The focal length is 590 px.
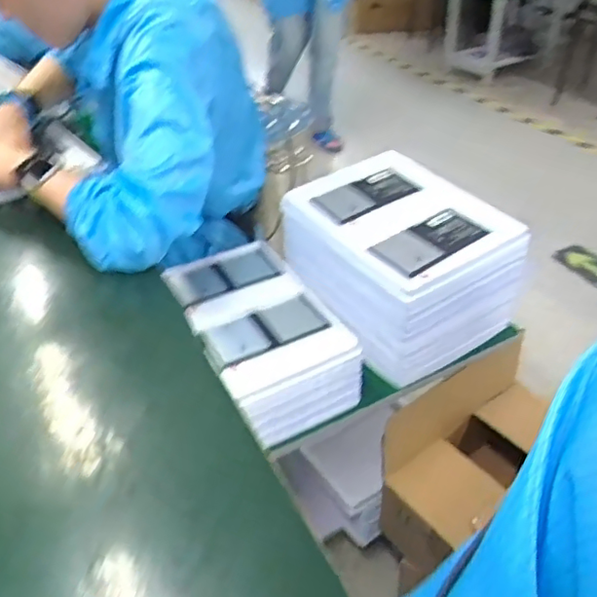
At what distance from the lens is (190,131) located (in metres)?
0.82

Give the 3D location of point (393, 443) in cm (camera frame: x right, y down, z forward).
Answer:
(17.7, 26.9, 109.0)

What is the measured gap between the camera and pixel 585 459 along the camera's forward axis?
0.24 m

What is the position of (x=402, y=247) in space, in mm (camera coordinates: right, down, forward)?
(157, -76, 887)

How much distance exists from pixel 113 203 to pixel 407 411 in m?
0.65

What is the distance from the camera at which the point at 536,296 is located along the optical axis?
179.3 cm

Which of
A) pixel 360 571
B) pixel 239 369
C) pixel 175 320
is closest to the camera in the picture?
pixel 175 320

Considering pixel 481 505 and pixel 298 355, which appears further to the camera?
pixel 481 505

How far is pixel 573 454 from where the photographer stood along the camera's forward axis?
9.67 inches

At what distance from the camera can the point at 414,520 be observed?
94.0 centimetres

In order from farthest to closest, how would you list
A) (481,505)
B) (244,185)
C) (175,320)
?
(244,185)
(481,505)
(175,320)

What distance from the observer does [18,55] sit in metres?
1.59

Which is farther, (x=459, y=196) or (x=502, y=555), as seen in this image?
(x=459, y=196)

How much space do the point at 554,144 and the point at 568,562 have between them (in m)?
2.65

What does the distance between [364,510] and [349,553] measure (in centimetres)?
17.5

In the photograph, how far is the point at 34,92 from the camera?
109.1cm

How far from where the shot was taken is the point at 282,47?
2.59m

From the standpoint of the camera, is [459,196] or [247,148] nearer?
[459,196]

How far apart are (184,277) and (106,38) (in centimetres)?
37.0

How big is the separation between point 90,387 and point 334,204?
19.91 inches

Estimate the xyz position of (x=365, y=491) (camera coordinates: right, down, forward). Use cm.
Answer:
(12.0, 34.4, 105.1)

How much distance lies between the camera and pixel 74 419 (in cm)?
62.0

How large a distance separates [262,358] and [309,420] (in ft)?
0.38
